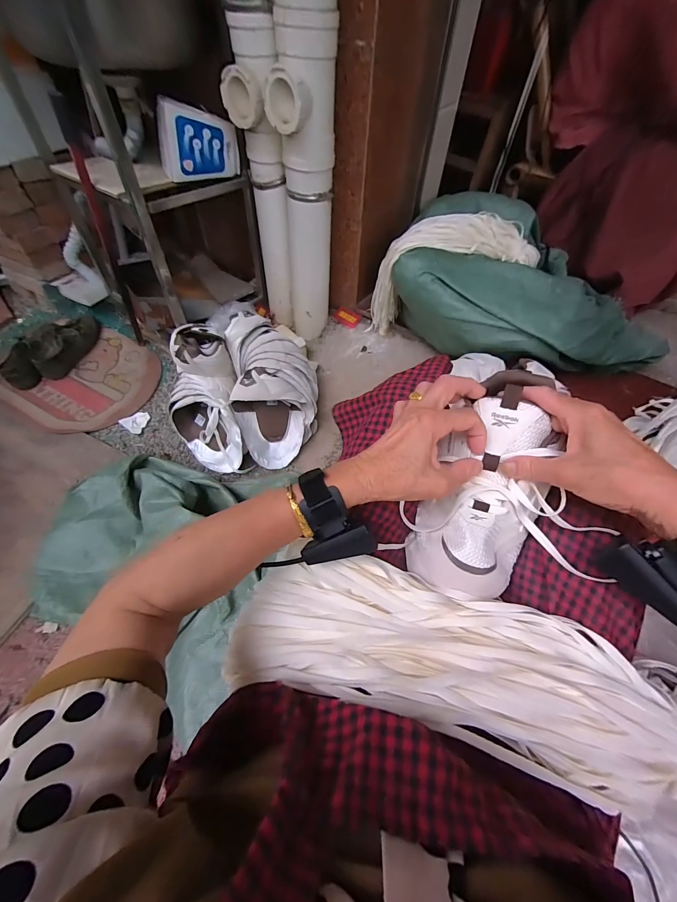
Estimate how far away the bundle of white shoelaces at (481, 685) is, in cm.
30.4
